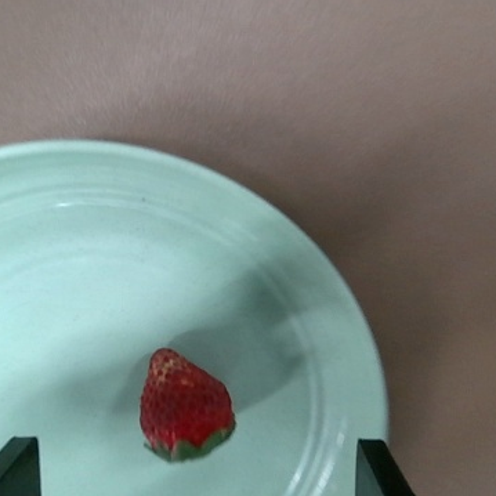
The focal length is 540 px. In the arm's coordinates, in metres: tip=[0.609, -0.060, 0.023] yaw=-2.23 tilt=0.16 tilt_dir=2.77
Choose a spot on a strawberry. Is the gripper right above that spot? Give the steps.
Strawberry: at (188, 417)
Going straight down, the gripper lands at: (200, 446)
Error right in the image ≈ -0.004 m
Error up in the image ≈ 0.008 m
Image right, in the arm's axes = (cos(yaw), sin(yaw)) = (cos(-2.23), sin(-2.23)) = (-0.612, -0.790)
Image up, in the arm's axes = (-sin(yaw), cos(yaw)) = (0.790, -0.612)
Move = error right · image right + error up · image up = -0.004 · (-0.612, -0.790) + 0.008 · (0.790, -0.612) = (0.009, -0.002) m
New position = tip + move = (0.609, -0.060) + (0.009, -0.002) = (0.618, -0.062) m
Length of the move = √(0.009² + (-0.002)²) = 0.009 m
Lined up (within 0.02 m)? 0.009 < 0.02, so yes
